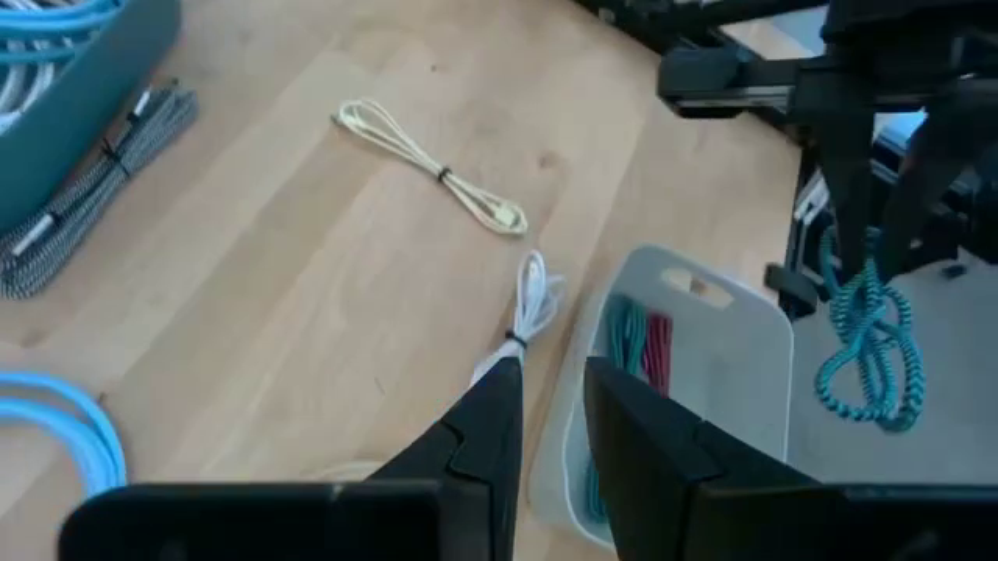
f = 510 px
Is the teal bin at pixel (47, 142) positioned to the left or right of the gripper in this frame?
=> Left.
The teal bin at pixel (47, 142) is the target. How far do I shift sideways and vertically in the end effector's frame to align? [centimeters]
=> Left by 26.6 cm and up by 3.5 cm.
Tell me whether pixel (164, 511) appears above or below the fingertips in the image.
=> Below.
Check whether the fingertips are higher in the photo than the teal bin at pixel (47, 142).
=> No.
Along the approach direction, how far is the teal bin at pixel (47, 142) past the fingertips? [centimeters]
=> 19.3 cm.
